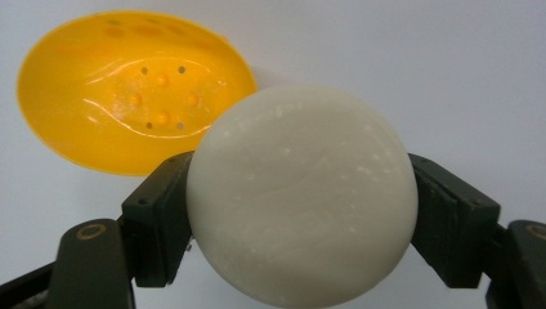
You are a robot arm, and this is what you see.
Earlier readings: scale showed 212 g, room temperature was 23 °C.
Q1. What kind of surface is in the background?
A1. A plain, pale surface

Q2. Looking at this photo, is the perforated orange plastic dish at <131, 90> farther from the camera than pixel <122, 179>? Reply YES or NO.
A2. NO

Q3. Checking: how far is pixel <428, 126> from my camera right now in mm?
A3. 152 mm

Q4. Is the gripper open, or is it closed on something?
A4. The gripper is closed on something.

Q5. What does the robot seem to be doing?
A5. Moving a round, whitish object

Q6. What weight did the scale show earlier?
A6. The scale showed 212 g.

